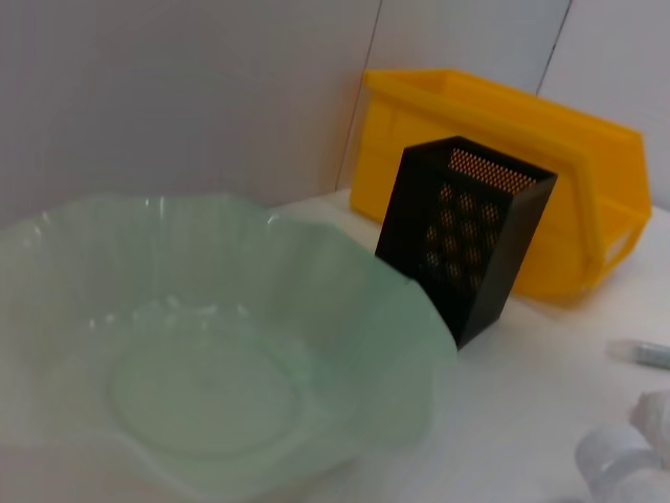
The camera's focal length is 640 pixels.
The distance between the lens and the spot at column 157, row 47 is 14.5in.
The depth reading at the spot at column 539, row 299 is 19.2in.
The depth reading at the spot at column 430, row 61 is 23.8in.
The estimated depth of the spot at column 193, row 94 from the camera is 15.9in.
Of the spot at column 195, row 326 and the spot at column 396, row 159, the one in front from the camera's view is the spot at column 195, row 326.
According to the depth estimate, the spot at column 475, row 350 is 15.9in from the camera.
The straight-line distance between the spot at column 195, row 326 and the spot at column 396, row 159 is 8.9in.
